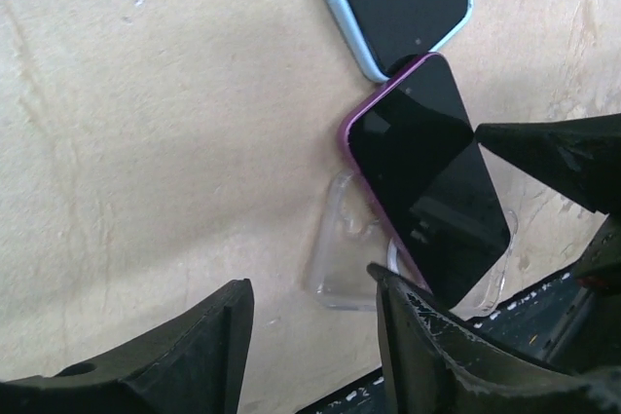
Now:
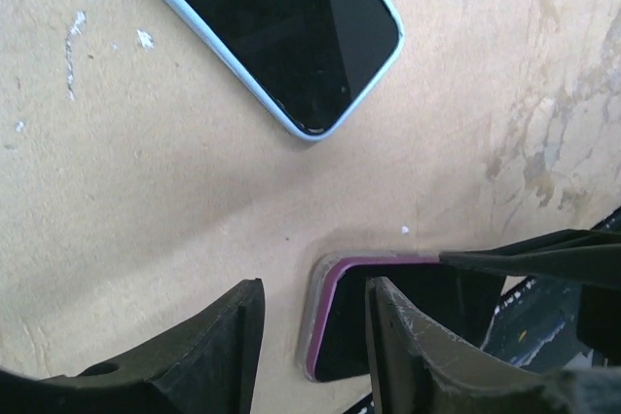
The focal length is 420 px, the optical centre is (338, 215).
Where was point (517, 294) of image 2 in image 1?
[533, 294]
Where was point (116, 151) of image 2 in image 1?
[214, 49]
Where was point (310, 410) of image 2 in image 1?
[333, 365]
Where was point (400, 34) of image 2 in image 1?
[469, 5]
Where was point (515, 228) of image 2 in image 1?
[539, 225]
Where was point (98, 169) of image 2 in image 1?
[196, 61]
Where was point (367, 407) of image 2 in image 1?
[385, 376]
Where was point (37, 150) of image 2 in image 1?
[148, 28]
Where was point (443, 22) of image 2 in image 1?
[502, 10]
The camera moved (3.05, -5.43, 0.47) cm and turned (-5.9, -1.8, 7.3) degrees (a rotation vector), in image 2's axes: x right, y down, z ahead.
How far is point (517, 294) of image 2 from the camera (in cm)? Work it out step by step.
Match in image 1: (533, 294)
Lens distortion: small
Without the rotation = (533, 294) rotated by (5.9, 1.8, -7.3) degrees = (553, 225)
Parallax in y = 225 - 294 = -69 px
Pixels from centre = 225 - 215 = 10 px
Depth = (focal length * move down - pixels from centre * move ahead) / parallax = (420 * (-5.43) - 10 * 0.47) / (-69) = (-2280.6 - 4.7) / (-69) = -2285.3 / (-69) = 33.1 cm
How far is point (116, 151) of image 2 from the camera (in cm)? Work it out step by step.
Match in image 1: (214, 49)
Lens distortion: small
Without the rotation = (214, 49) rotated by (5.9, 1.8, -7.3) degrees = (199, 16)
Parallax in y = 16 - 151 = -135 px
Pixels from centre = 16 - 215 = -199 px
Depth = (focal length * move down - pixels from centre * move ahead) / parallax = (420 * (-5.43) - (-199) * 0.47) / (-135) = (-2280.6 - (-93.53)) / (-135) = -2187.07 / (-135) = 16.2 cm
